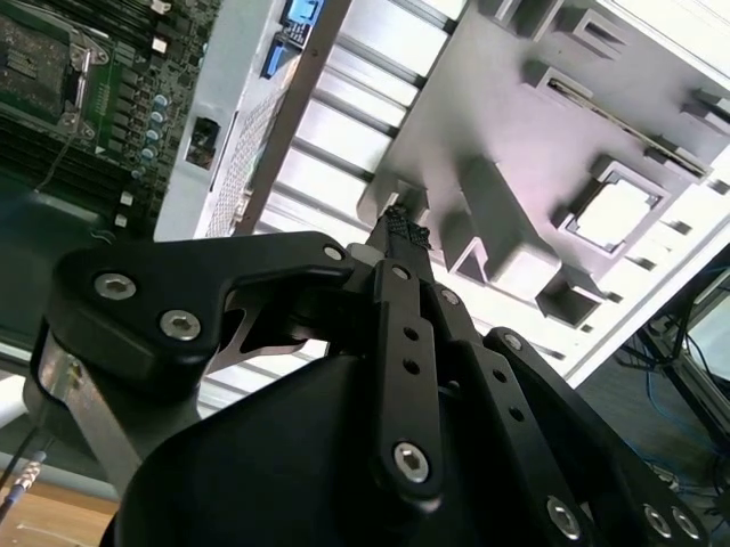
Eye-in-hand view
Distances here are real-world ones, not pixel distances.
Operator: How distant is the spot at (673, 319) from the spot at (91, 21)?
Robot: 156.0 cm
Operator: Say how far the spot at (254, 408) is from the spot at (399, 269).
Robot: 6.4 cm
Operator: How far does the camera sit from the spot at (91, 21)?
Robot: 28.4 cm
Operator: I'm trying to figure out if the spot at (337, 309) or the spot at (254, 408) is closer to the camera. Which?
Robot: the spot at (254, 408)
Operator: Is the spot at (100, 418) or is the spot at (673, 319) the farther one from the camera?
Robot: the spot at (673, 319)
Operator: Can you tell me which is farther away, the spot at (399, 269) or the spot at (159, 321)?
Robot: the spot at (399, 269)
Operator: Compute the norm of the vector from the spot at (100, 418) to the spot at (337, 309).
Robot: 5.4 cm
